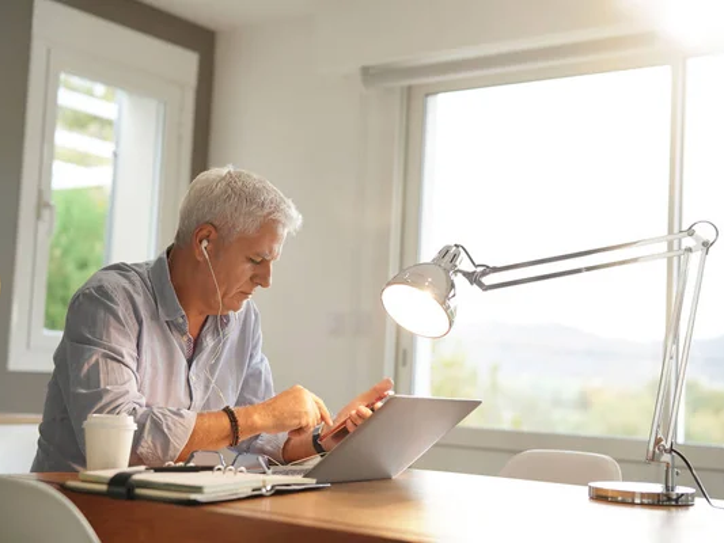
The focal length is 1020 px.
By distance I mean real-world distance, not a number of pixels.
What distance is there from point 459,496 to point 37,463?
906mm

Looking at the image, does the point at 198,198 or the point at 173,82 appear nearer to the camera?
the point at 198,198

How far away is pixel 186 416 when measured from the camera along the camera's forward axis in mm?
1900

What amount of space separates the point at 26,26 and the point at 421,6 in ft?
5.21

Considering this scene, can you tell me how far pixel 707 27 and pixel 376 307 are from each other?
169 centimetres

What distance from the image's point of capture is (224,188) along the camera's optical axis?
2.27 m

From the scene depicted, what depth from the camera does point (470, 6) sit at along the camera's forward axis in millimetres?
3945

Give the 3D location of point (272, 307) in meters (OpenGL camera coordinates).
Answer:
(-0.41, -0.16, -4.63)

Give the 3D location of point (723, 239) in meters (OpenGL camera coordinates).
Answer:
(1.25, 0.11, -3.56)

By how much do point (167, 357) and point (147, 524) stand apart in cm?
78

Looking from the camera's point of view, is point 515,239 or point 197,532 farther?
point 515,239

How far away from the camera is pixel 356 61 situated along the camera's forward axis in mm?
4258

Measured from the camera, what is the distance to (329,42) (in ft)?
14.3

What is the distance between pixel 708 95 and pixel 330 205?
5.34 ft

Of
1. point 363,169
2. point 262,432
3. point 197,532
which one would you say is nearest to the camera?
point 197,532

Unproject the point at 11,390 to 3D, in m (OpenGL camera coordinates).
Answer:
(-1.38, -0.47, -4.02)

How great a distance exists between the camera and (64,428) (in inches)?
81.5

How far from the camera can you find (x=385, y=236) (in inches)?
170

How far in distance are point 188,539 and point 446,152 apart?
3088 mm

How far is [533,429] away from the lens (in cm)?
393

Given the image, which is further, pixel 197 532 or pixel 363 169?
pixel 363 169

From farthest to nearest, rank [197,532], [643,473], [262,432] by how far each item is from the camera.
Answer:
[643,473] > [262,432] > [197,532]

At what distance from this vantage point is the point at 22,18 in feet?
13.4
